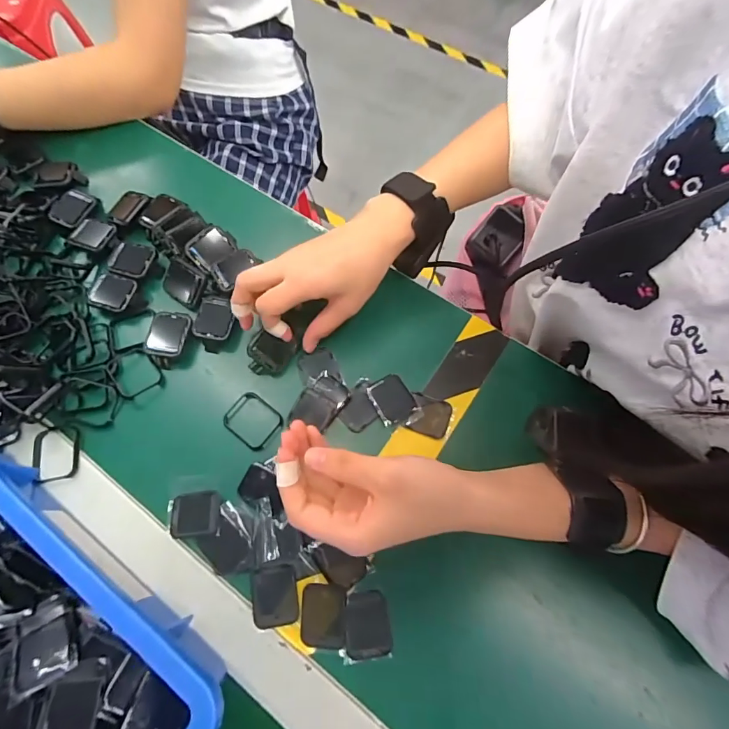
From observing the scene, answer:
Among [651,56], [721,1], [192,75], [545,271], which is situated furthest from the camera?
[192,75]

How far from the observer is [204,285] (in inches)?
15.18

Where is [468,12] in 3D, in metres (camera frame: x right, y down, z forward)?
(0.416, -1.423, 1.702)

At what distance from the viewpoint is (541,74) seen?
12.87 inches

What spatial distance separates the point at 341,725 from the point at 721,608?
0.248m

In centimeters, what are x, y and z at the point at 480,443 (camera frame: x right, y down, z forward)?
(9.2, 6.3, 34.3)

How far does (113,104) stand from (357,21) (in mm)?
1616

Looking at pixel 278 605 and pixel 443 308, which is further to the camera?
pixel 443 308

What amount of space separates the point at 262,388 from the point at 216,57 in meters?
0.564

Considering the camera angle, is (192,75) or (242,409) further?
(192,75)

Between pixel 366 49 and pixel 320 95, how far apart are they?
1.724 feet

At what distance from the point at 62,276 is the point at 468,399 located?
1.306ft

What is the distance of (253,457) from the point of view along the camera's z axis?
1.115 feet

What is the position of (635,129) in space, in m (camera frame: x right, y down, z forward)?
(0.155, -0.135, 0.248)

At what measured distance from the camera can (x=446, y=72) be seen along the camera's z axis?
1516 mm

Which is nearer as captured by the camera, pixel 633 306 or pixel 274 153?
pixel 633 306

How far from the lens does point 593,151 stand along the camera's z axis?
26.4cm

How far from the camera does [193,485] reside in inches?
13.13

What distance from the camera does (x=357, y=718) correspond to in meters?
0.284

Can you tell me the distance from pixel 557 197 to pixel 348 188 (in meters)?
1.189

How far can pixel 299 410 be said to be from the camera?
0.353 meters

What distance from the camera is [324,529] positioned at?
250 mm

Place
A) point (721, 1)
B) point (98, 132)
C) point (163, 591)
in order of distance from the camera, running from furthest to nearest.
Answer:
point (98, 132)
point (163, 591)
point (721, 1)
